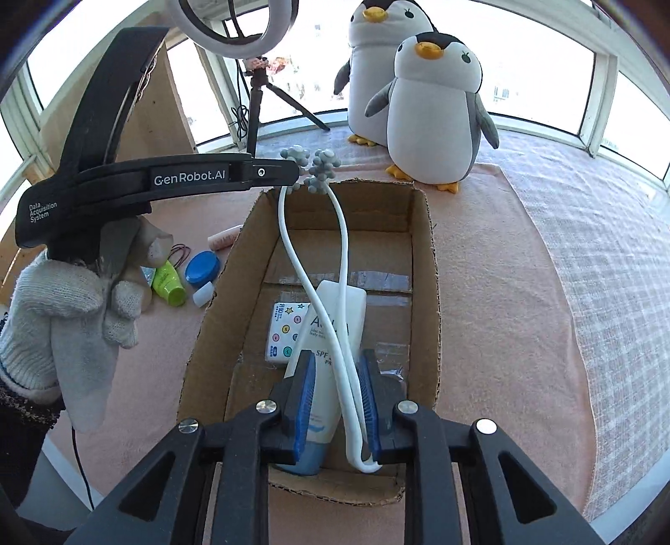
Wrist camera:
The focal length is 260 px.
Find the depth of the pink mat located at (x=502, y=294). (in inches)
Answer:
~8.8 inches
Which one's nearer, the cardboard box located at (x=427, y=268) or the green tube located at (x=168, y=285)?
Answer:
The cardboard box
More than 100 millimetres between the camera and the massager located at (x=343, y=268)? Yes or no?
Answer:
Yes
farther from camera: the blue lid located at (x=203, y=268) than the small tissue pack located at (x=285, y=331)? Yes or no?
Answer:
Yes
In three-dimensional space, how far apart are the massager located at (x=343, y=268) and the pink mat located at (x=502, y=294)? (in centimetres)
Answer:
~16.7 centimetres
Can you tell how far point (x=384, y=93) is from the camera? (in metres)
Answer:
~0.264 metres
